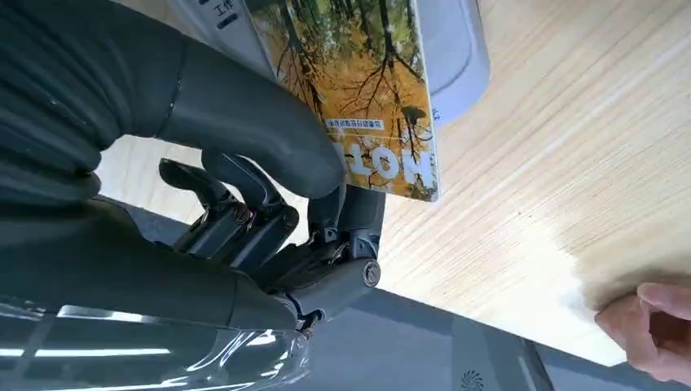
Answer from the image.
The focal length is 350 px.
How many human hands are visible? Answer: There is one human hand visible.
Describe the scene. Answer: A black robotic hand holds a card printed with autumn trees above a light wood-grain table. A pale plastic device with some dark markings lies partly behind the card. A person's hand rests near the table's edge on the right, with a grey surface beyond it.
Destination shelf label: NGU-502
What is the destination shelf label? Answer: NGU-502
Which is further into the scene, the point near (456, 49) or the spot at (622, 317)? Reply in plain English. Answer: I'd go with the spot at (622, 317).
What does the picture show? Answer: A black robotic hand is gripping a card with an autumn forest picture over a pale device on a wooden table.
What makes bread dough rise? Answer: Yeast, which releases carbon dioxide gas.
